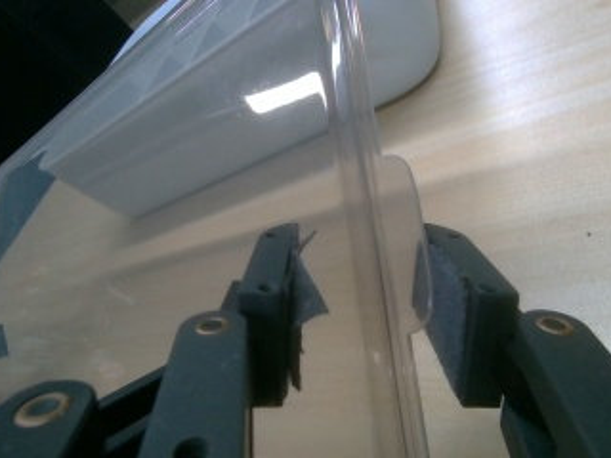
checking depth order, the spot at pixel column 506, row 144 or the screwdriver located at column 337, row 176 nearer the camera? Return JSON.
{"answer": null}
Where in the image can you see any tray? Return JSON.
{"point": [298, 94]}
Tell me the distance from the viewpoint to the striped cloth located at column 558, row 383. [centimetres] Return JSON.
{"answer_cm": null}
